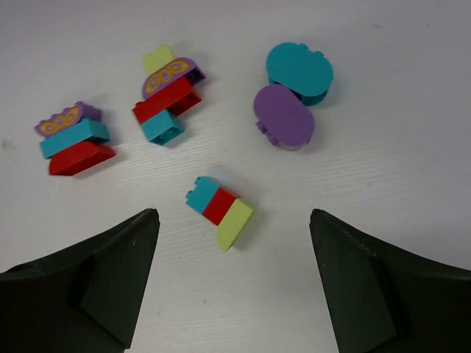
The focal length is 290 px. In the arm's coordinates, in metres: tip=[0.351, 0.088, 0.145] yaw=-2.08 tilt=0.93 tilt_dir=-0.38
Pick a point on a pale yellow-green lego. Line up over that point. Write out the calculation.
Pale yellow-green lego: pixel (239, 212)
Spot straight below the gripper: (261, 205)
Offset right in the picture ≈ -0.017 m
Offset up in the picture ≈ -0.006 m
Picture right, in the arm's axes = (cos(yaw), sin(yaw)) = (cos(-2.08), sin(-2.08)) = (-0.487, -0.873)
Picture up, in the arm's axes = (-sin(yaw), cos(yaw)) = (0.873, -0.487)
Move = offset right × picture right + offset up × picture up = -0.017 × (-0.487, -0.873) + (-0.006) × (0.873, -0.487) = (0.003, 0.018) m
New position = tip + move = (0.351, 0.088) + (0.003, 0.018) = (0.354, 0.106) m
Length of the move = √(0.003² + 0.018²) = 0.018 m
Lined up already (within 0.02 m)? 0.018 < 0.02, so yes
